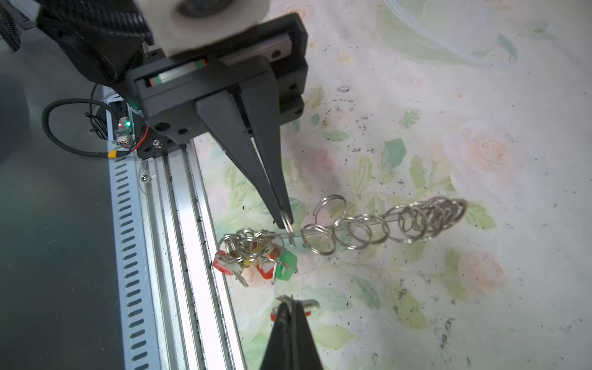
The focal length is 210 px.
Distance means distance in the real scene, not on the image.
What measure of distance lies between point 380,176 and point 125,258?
0.35m

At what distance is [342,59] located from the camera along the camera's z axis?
1.129 ft

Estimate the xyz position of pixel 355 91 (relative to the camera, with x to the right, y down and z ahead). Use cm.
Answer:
(10.2, -15.2, 32.3)

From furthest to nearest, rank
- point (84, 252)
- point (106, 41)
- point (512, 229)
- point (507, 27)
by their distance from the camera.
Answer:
point (507, 27) → point (84, 252) → point (512, 229) → point (106, 41)

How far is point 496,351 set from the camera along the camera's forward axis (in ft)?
0.70

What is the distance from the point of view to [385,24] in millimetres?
361

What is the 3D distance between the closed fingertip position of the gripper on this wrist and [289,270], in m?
0.16

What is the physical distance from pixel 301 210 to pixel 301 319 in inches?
7.78

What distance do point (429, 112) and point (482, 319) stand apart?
251mm

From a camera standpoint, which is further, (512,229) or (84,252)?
(84,252)

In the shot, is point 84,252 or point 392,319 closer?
point 392,319

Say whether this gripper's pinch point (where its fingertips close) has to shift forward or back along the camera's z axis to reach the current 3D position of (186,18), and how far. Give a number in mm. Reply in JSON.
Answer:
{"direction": "back", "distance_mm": 37}

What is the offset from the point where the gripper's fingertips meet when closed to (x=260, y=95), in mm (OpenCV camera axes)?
(-15, -102, 19)

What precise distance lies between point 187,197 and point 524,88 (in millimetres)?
509

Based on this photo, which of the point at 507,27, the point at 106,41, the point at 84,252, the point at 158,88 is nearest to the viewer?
the point at 158,88

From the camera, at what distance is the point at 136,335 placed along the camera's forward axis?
244mm

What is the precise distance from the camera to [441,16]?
357mm

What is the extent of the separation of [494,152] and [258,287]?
350mm

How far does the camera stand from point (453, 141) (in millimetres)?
286

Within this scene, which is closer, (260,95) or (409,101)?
(260,95)

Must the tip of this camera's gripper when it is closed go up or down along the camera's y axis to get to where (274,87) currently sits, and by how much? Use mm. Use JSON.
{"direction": "up", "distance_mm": 106}

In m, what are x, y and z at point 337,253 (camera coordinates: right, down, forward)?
(0.057, 0.066, 0.253)

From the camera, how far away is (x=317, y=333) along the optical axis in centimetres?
22.9

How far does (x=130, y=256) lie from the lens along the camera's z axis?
0.893 ft

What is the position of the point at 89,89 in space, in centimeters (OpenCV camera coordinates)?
(-35.2, -17.6, 36.5)

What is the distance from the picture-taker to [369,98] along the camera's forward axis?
317 mm

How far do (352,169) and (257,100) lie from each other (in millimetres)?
200
